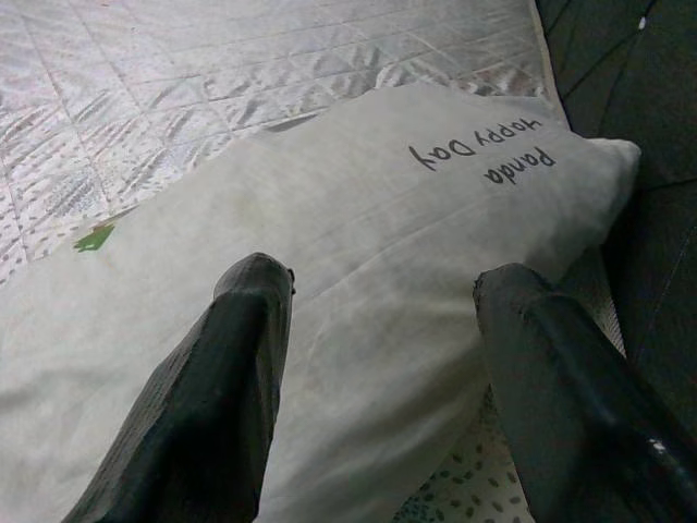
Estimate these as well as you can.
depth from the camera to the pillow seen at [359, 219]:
0.31 m
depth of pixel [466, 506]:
0.34 m
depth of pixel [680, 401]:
0.35 m
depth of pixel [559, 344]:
0.07 m
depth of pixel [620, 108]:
0.54 m
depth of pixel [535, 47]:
0.89 m
